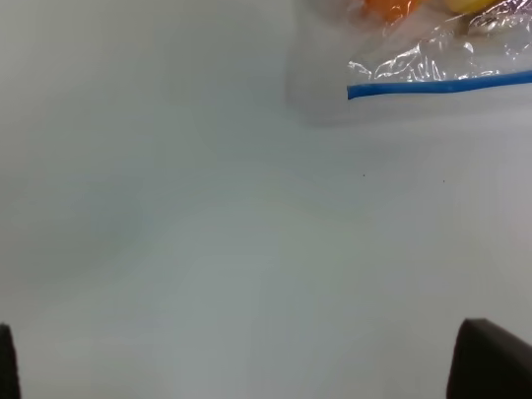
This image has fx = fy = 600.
To reach the blue strip located at 401,87, the hand has to go right.
For the fingertips to be even with the blue strip located at 401,87, the arm must advance 36 centimeters.
